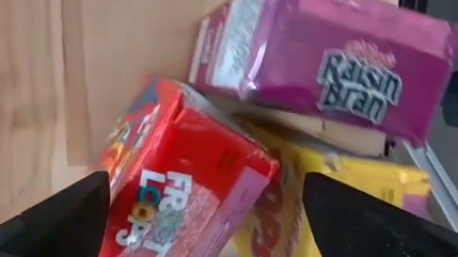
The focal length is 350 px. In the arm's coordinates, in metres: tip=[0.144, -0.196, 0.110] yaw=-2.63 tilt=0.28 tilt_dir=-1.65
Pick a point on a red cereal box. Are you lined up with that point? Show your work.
Red cereal box: at (183, 195)
Spot straight below the gripper: (206, 183)
Gap right in the image ≈ -0.008 m
Gap up in the image ≈ -0.005 m
Image right, in the arm's axes = (cos(yaw), sin(yaw)) = (cos(-2.63), sin(-2.63)) = (-0.872, -0.490)
Image up, in the arm's axes = (-sin(yaw), cos(yaw)) = (0.490, -0.872)
Move = gap right × image right + gap up × image up = -0.008 × (-0.872, -0.490) + (-0.005) × (0.490, -0.872) = (0.005, 0.008) m
New position = tip + move = (0.144, -0.196) + (0.005, 0.008) = (0.149, -0.188) m
Length of the move = √(0.005² + 0.008²) = 0.009 m
Lined up (within 0.02 m)? 0.009 < 0.02, so yes
